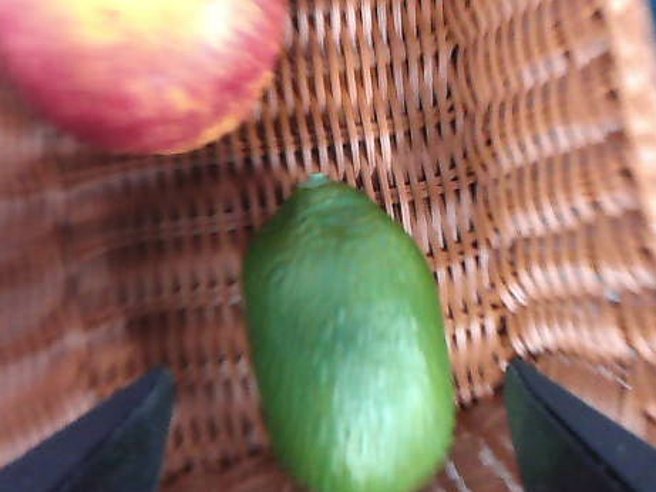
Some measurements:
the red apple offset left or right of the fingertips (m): 0.047 to the left
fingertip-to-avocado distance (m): 0.029
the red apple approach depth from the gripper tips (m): 0.040
